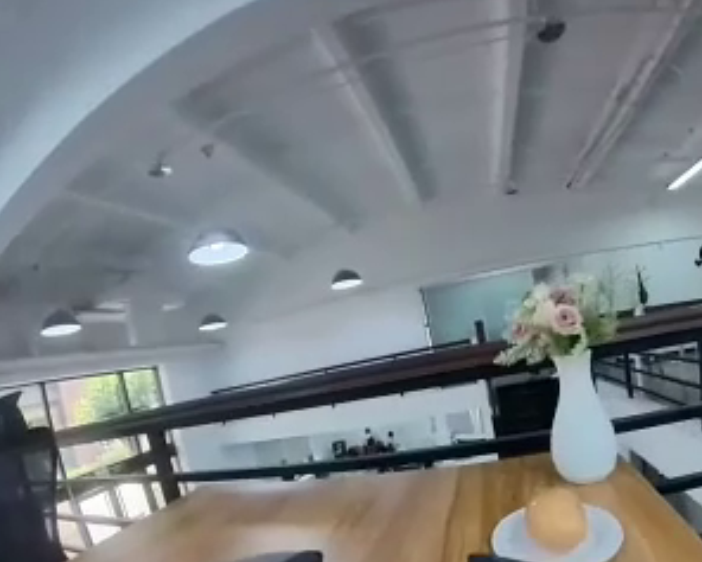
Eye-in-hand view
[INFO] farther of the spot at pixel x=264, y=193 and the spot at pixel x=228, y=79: spot at pixel x=264, y=193
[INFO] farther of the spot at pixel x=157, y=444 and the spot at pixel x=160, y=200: spot at pixel x=160, y=200
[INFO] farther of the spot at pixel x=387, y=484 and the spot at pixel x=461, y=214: spot at pixel x=461, y=214
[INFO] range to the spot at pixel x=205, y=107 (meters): 3.26
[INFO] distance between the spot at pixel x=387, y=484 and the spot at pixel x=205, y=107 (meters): 3.61
